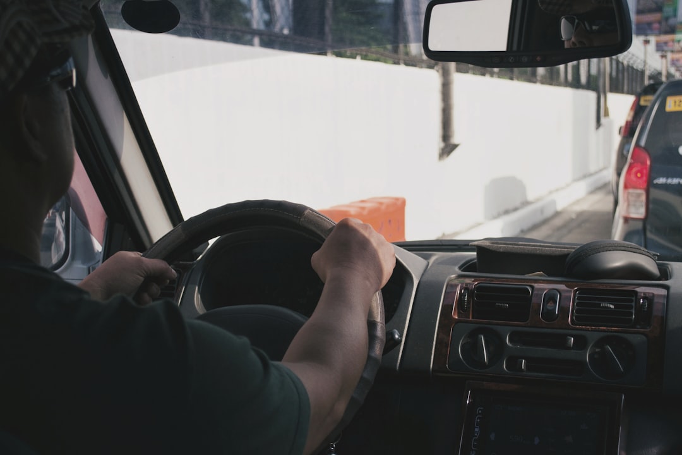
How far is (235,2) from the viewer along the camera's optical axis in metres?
3.60

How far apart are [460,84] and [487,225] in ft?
8.43

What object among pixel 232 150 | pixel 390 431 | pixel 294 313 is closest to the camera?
pixel 294 313

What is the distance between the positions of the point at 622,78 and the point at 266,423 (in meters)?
23.9

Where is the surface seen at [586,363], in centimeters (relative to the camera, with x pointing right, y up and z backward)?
(69, -38, -222)

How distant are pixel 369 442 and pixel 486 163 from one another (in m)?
11.5

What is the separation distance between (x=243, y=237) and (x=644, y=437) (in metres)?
1.30

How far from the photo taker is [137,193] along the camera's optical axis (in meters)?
3.38

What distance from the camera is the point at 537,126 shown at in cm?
1619

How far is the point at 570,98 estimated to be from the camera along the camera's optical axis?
18.2 metres

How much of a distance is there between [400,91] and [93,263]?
786cm

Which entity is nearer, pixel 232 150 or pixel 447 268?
pixel 447 268

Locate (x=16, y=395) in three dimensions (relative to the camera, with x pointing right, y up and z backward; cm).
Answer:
(-42, -22, -103)

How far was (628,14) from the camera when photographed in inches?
87.6

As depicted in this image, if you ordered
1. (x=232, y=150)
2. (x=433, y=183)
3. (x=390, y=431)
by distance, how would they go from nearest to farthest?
(x=390, y=431) < (x=232, y=150) < (x=433, y=183)

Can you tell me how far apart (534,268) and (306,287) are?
0.75 meters

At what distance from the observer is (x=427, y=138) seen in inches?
460

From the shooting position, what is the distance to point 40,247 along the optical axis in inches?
48.1

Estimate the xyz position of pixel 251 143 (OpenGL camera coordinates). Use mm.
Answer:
(-918, 859, -8125)

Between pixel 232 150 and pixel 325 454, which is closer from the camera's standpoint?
pixel 325 454

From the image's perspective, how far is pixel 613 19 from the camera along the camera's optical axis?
2312mm

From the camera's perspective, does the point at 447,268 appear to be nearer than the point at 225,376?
No

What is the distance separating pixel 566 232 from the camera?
10.9m
